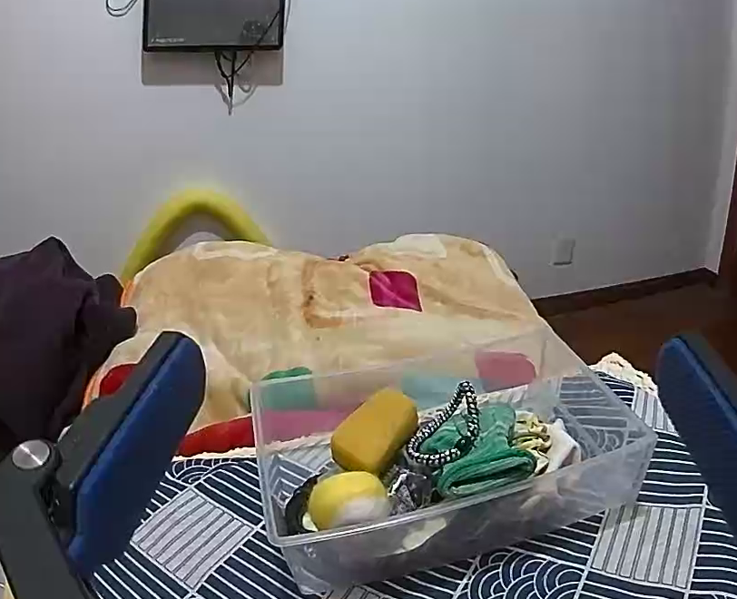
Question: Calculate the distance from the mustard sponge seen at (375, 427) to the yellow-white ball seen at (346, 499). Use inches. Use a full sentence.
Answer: The vector from the mustard sponge seen at (375, 427) to the yellow-white ball seen at (346, 499) has a length of 2.6 in.

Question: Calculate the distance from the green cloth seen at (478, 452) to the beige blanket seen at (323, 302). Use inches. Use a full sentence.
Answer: The vector from the green cloth seen at (478, 452) to the beige blanket seen at (323, 302) has a length of 22.2 in.

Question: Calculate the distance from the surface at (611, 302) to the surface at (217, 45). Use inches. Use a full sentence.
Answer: The vector from the surface at (611, 302) to the surface at (217, 45) has a length of 69.6 in.

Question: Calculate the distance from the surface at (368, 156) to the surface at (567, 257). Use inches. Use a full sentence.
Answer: The vector from the surface at (368, 156) to the surface at (567, 257) has a length of 34.6 in.

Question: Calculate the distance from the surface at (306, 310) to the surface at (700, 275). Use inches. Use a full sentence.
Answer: The vector from the surface at (306, 310) to the surface at (700, 275) has a length of 83.9 in.

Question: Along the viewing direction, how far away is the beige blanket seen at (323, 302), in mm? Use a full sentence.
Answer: Seen from the camera, the beige blanket seen at (323, 302) lies at a depth of 880 mm.

